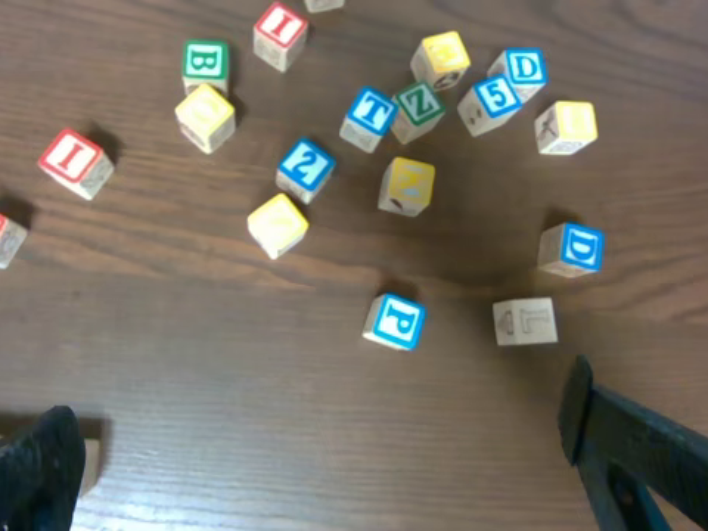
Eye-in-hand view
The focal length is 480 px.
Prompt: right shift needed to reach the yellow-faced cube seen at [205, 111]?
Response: No.

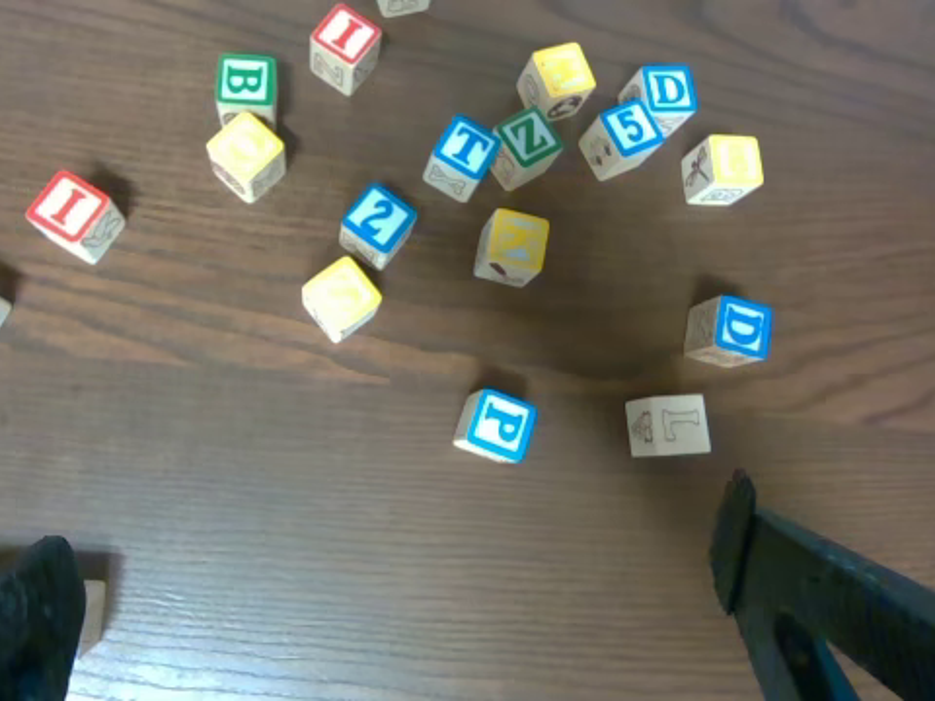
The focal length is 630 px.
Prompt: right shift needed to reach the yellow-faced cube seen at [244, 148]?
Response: No.

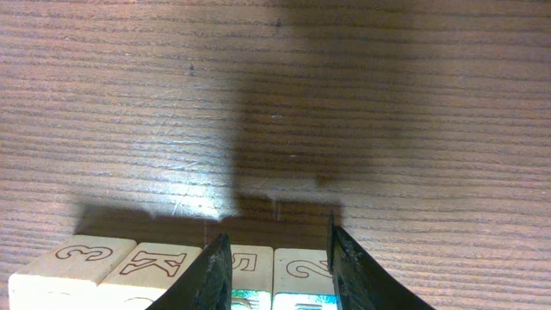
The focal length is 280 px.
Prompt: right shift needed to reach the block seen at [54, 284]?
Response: No.

